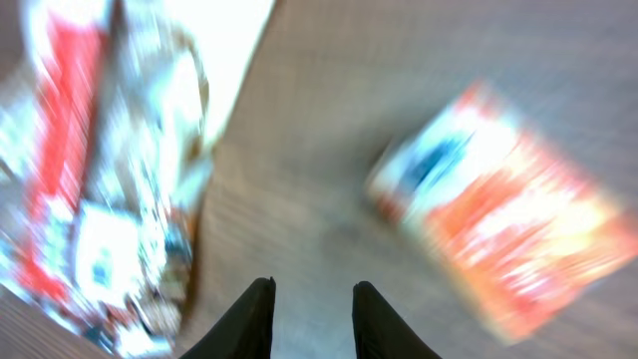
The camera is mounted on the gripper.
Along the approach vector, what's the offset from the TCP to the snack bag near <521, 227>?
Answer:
I'd say 39 mm.
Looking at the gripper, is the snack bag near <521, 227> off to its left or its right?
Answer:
For the snack bag near <521, 227>, it's right.
